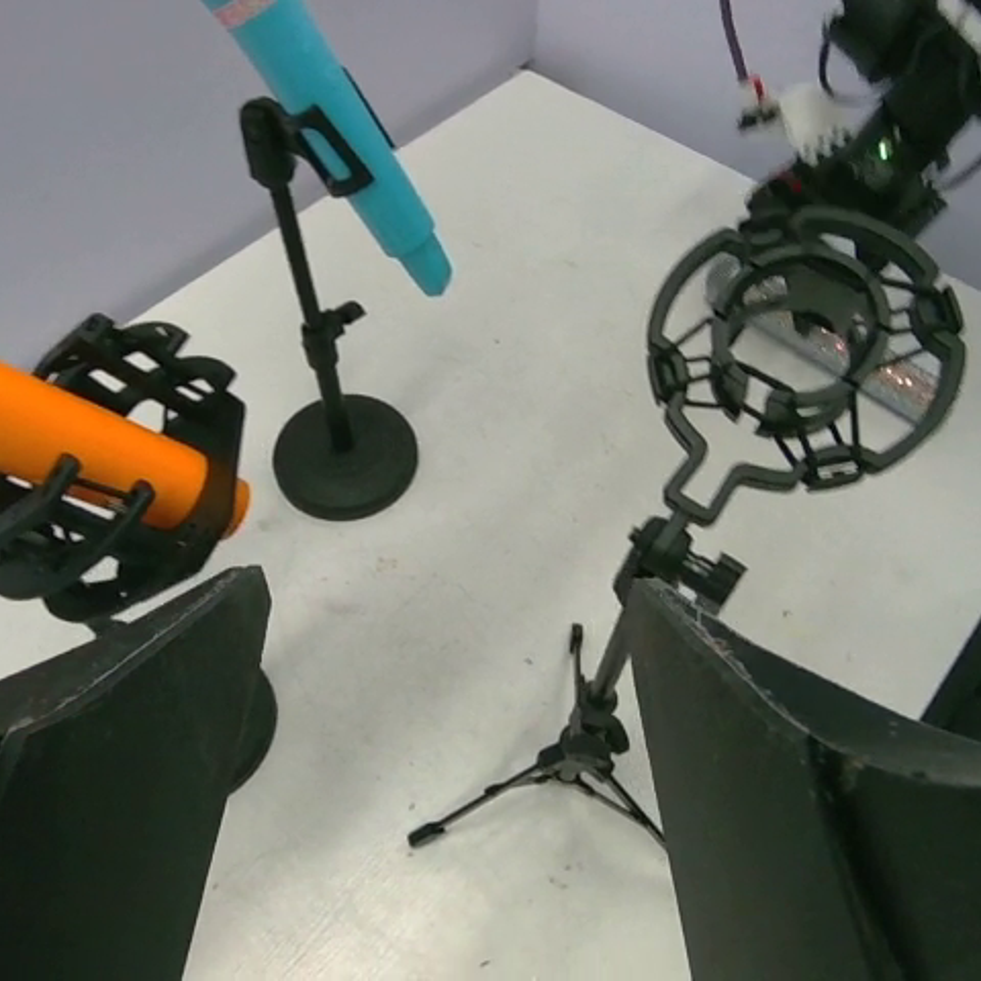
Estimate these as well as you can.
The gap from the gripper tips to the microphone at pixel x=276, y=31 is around 30.9 centimeters.
